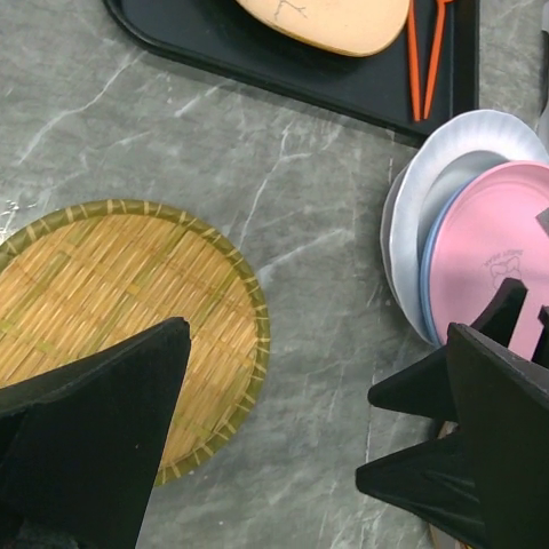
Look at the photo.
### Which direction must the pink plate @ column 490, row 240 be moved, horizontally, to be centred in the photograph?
left

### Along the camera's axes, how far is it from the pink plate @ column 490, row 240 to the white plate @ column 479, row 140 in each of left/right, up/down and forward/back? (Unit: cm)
left: 1.4, up: 8.1 and back: 1.7

